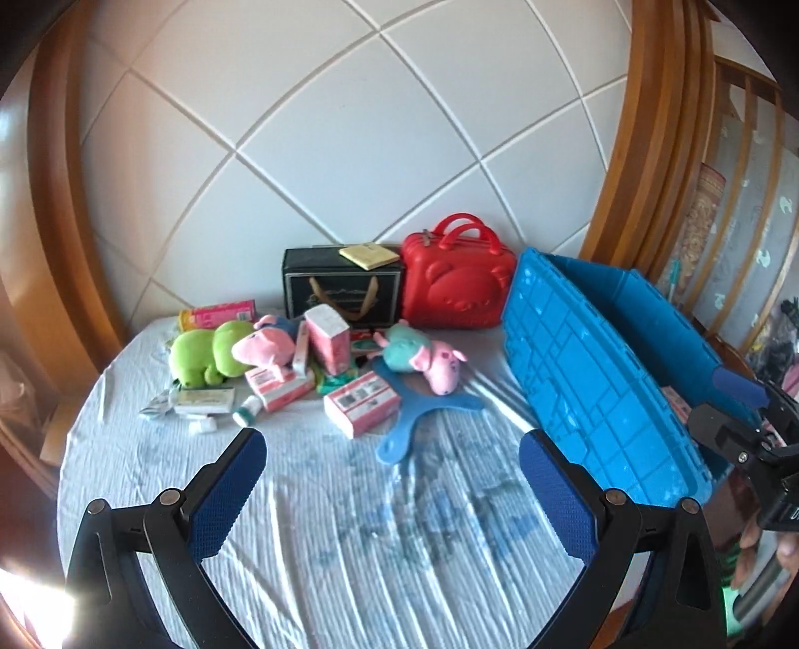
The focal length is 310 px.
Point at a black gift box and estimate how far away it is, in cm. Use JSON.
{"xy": [342, 292], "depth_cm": 70.4}
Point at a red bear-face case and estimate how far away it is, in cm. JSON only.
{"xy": [457, 290], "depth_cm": 71.9}
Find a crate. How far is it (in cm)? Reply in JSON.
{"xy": [599, 360], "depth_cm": 39.1}
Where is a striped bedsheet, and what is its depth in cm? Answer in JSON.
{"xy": [350, 524], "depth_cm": 42.7}
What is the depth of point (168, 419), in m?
0.501
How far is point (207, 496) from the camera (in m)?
0.066
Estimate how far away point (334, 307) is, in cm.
71.9
